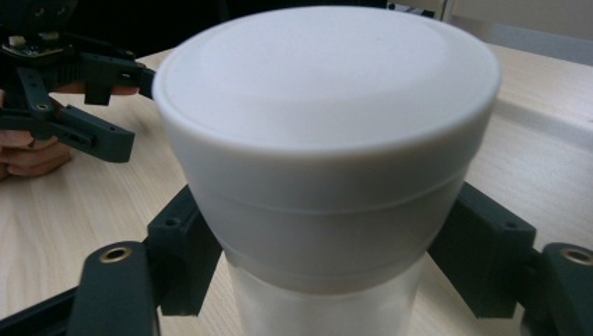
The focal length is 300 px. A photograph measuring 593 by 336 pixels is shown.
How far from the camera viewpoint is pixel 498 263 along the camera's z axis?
6.4 cm

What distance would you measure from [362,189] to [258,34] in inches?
1.59

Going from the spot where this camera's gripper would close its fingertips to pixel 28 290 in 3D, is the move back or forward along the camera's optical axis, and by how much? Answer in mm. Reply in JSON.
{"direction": "forward", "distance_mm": 44}

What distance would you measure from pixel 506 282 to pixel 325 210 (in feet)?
0.159

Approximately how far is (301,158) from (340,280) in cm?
3.1

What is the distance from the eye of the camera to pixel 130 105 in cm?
30.4

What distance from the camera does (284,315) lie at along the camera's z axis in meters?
0.070

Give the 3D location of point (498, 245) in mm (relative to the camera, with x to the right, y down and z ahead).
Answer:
(42, 16, 62)

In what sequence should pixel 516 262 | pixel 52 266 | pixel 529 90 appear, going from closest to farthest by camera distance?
pixel 516 262 < pixel 52 266 < pixel 529 90

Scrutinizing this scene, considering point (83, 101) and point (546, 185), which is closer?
point (546, 185)

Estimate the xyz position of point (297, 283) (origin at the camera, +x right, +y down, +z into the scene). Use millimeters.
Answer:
(0, 23, 62)

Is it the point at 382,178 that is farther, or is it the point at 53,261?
the point at 53,261

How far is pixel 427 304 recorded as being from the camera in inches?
5.53

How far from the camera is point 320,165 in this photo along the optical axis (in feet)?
0.138

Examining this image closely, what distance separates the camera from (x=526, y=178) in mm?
194

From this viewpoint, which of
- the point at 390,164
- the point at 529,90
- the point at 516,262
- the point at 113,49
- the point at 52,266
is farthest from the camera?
the point at 529,90

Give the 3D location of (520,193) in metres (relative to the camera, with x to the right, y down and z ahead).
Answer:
(0.138, 0.015, 0.184)

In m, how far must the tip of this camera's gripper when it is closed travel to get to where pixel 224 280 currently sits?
0.081

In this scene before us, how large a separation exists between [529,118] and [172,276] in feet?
0.940

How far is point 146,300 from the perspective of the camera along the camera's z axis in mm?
50

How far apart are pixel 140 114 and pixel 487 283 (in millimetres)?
306

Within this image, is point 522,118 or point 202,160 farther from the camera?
point 522,118

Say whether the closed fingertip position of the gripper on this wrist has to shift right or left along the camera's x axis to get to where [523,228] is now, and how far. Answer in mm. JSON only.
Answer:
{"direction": "right", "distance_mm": 38}

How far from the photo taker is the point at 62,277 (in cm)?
16.3

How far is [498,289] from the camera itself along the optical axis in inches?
2.61

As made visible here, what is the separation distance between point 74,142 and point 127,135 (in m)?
0.025

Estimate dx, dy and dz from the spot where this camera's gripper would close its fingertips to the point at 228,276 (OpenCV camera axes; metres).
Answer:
(-0.044, 0.048, 0.047)
